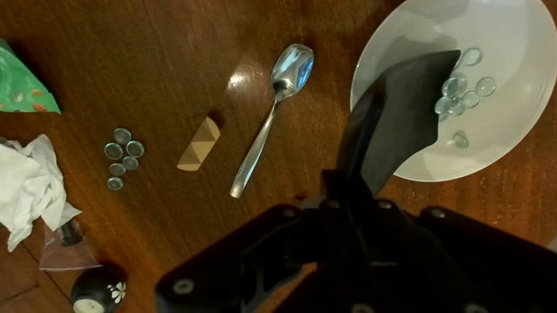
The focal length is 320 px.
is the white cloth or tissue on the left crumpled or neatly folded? crumpled
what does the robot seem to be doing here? moving clear glass beads with a spatula
So is pixel column 260, row 268 further from the camera than 4 cm, would you say? True or false? true
How far apart are pixel column 260, row 268 and the spoon at pixel column 256, row 148 in real space, point to point? Tell me briefly. Roughly 28.9 cm.
Estimate how far from the lens the spoon at pixel column 256, row 148 is. Tell me briefly. 38.9 cm, roughly.
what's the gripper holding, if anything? a dark spatula-like tool
